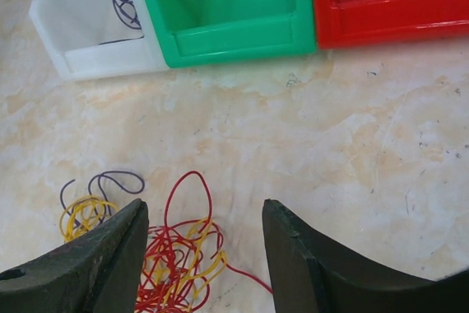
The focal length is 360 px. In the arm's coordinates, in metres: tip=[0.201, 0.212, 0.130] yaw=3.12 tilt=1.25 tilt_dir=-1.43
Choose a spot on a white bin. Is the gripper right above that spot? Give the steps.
White bin: at (76, 21)
Going straight down, the gripper lands at: (280, 237)
Gap right in the picture ≈ -0.178 m
Gap up in the picture ≈ 0.210 m
Picture right, in the arm's axes = (cos(yaw), sin(yaw)) = (cos(3.12), sin(3.12)) = (-1.000, 0.022)
Picture up, in the arm's axes = (-sin(yaw), cos(yaw)) = (-0.022, -1.000)
Move = gap right × picture right + gap up × picture up = -0.178 × (-1.000, 0.022) + 0.210 × (-0.022, -1.000) = (0.173, -0.214) m
Target = tip + move = (0.201, 0.212) + (0.173, -0.214) = (0.374, -0.002) m
Distance to move = √(0.173² + (-0.214)²) = 0.275 m
Lined up (within 0.02 m)? 0.275 ≥ 0.02, so no
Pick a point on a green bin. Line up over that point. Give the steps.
Green bin: at (229, 2)
Going straight down, the gripper lands at: (280, 237)
Gap right in the picture ≈ -0.031 m
Gap up in the picture ≈ 0.208 m
Picture right, in the arm's axes = (cos(yaw), sin(yaw)) = (cos(3.12), sin(3.12)) = (-1.000, 0.022)
Picture up, in the arm's axes = (-sin(yaw), cos(yaw)) = (-0.022, -1.000)
Move = gap right × picture right + gap up × picture up = -0.031 × (-1.000, 0.022) + 0.208 × (-0.022, -1.000) = (0.026, -0.209) m
Target = tip + move = (0.201, 0.212) + (0.026, -0.209) = (0.227, 0.003) m
Distance to move = √(0.026² + (-0.209)²) = 0.211 m
Already lined up (within 0.02 m)? 0.211 ≥ 0.02, so no
